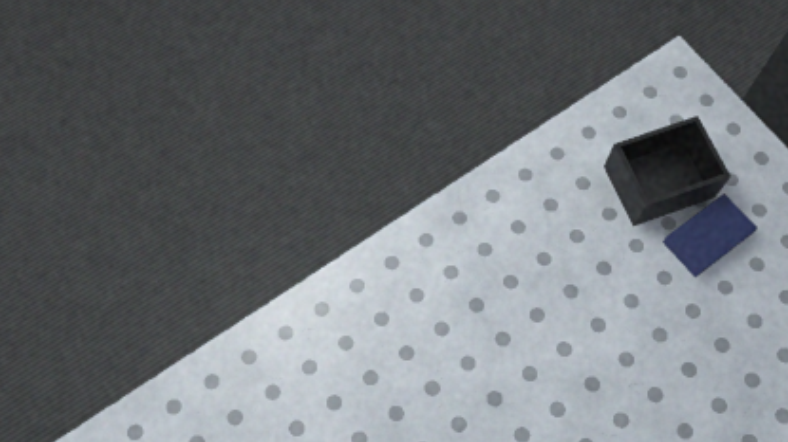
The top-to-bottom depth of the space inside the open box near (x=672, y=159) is 5.3 centimetres.
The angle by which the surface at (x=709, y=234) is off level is 0°.
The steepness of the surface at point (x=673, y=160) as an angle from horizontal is 0°.
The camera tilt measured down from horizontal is 67°.
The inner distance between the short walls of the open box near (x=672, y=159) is 9.4 centimetres.
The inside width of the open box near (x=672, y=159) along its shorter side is 7.2 centimetres.
